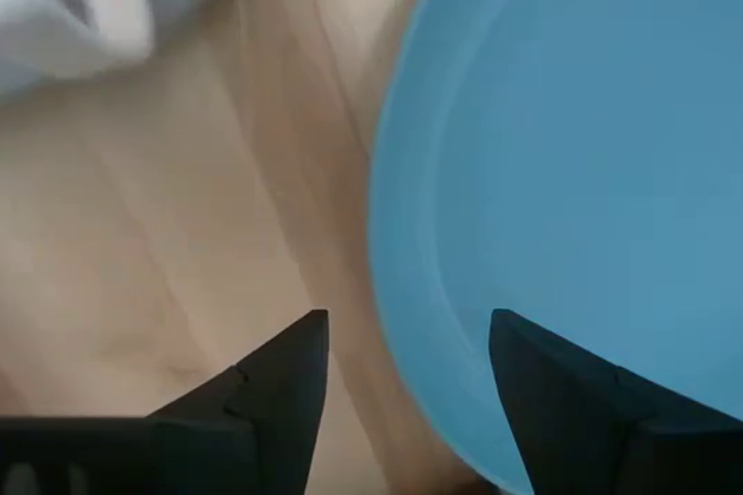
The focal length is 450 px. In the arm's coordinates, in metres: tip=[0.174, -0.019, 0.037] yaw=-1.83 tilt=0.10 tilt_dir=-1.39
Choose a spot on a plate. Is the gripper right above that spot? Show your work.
Plate: pixel (587, 205)
Where the gripper would land: (385, 261)
Offset right in the picture ≈ 0.082 m
Offset up in the picture ≈ 0.014 m
Picture right, in the arm's axes = (cos(yaw), sin(yaw)) = (cos(-1.83), sin(-1.83)) = (-0.256, -0.967)
Picture up, in the arm's axes = (-sin(yaw), cos(yaw)) = (0.967, -0.256)
Move = offset right × picture right + offset up × picture up = 0.082 × (-0.256, -0.967) + 0.014 × (0.967, -0.256) = (-0.007, -0.083) m
Goal = tip + move = (0.174, -0.019) + (-0.007, -0.083) = (0.167, -0.102) m
Distance to move = √((-0.007)² + (-0.083)²) = 0.083 m
Lined up (within 0.02 m)? 0.083 ≥ 0.02, so no
